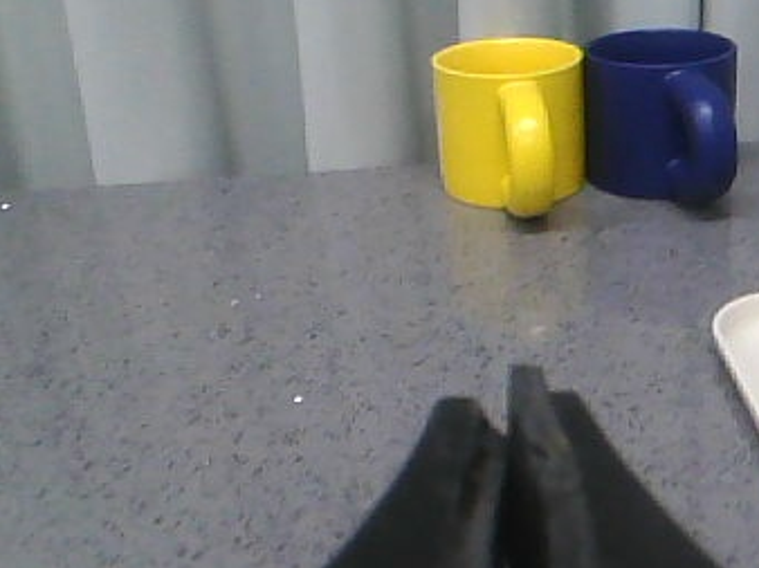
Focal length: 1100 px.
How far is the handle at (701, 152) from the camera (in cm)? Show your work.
Real size: about 6.9 cm
Endpoints: (700, 74), (703, 202)
Apparent size = sqrt((703 - 700)^2 + (202 - 74)^2) = 128 px
Depth = focal length * real size / apparent size = 1100 * 6.9 / 128 = 59.3 cm
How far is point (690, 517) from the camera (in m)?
0.369
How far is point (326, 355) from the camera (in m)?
0.485
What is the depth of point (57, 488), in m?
0.407
